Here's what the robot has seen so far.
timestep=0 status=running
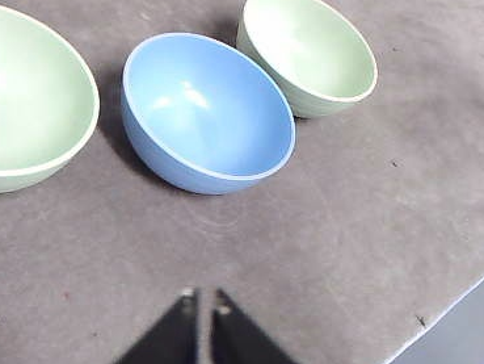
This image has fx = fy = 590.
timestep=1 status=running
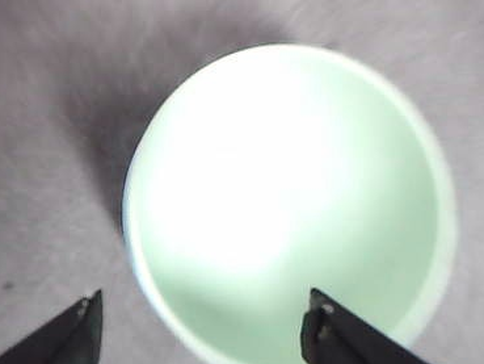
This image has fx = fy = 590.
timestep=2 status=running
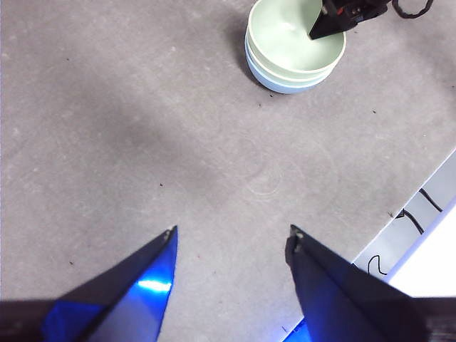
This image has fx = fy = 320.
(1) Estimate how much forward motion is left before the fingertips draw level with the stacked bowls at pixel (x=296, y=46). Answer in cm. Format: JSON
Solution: {"estimate_cm": 42.7}
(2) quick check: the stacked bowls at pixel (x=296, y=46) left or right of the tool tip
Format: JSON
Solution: {"estimate": "right"}
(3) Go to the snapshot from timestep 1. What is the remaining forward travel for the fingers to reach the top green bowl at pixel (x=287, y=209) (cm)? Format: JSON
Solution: {"estimate_cm": 19.0}
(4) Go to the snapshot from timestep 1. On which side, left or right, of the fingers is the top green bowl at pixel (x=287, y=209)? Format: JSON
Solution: {"estimate": "right"}
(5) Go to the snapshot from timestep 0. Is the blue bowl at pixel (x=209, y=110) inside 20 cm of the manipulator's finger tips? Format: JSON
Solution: {"estimate": false}
